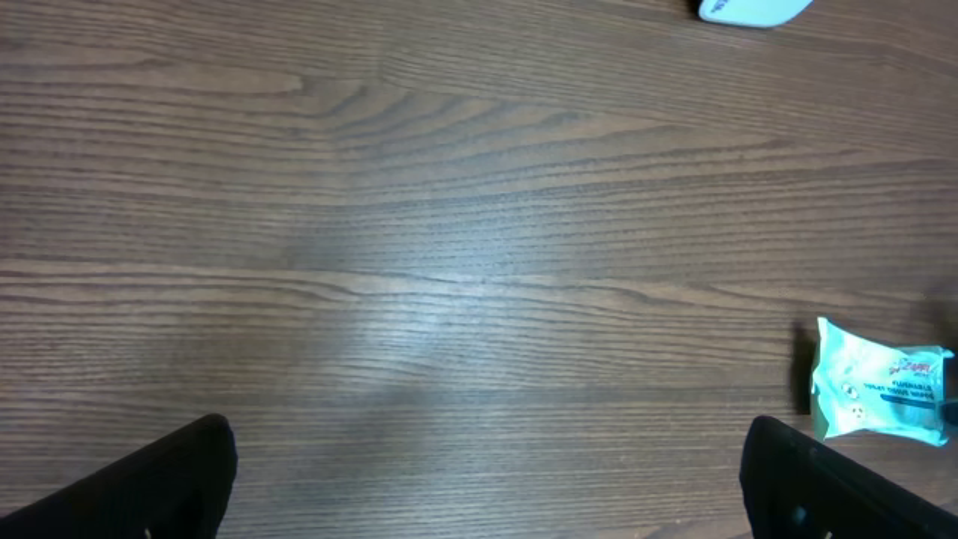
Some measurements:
Query: How far forward along the gripper's axis does the teal packet sit relative to the gripper's fingertips (cm)? Roughly is fine. Leave out the unit.
Result: 22
Query: How far to the side of the end effector does the teal packet lie (cm)? Roughly is fine. Leave out the unit. Positive means left.
Result: -30
